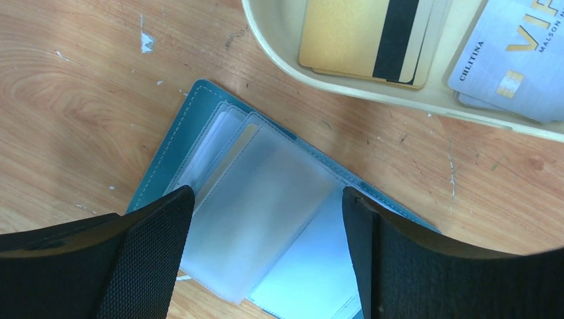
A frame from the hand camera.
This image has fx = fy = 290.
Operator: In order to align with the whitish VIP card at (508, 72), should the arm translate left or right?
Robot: right
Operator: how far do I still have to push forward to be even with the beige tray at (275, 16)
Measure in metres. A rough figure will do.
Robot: 0.06
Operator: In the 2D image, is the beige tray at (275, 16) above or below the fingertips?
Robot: above
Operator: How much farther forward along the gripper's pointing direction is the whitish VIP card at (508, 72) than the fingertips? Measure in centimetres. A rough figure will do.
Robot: 3
